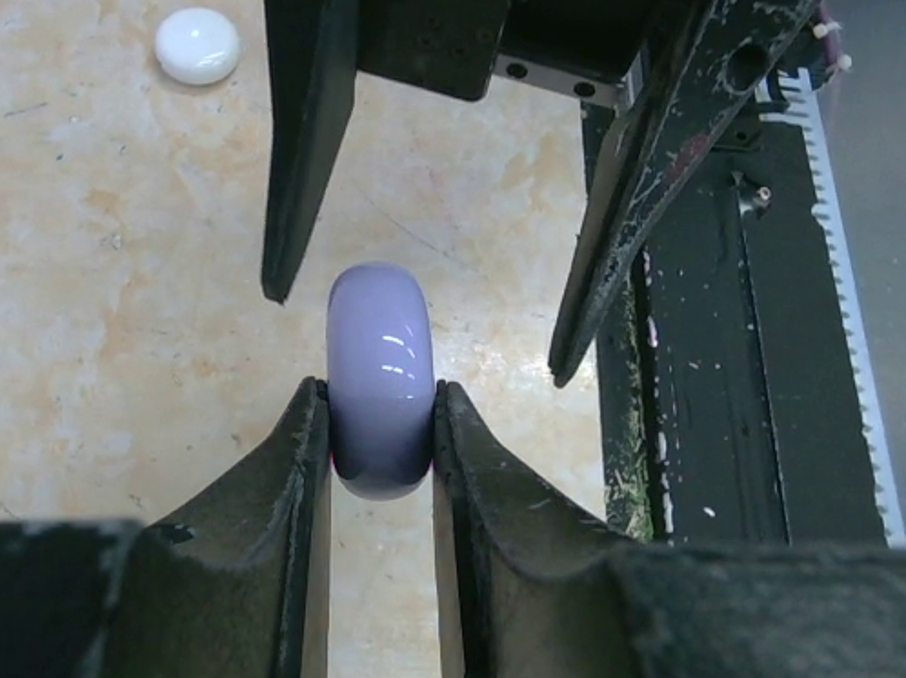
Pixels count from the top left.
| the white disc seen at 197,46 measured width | 0.048 meters. |
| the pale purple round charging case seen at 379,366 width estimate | 0.020 meters. |
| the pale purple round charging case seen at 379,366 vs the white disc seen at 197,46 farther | The white disc. |
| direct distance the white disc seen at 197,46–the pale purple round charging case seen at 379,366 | 0.344 meters. |
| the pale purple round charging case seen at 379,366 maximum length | 0.047 meters. |
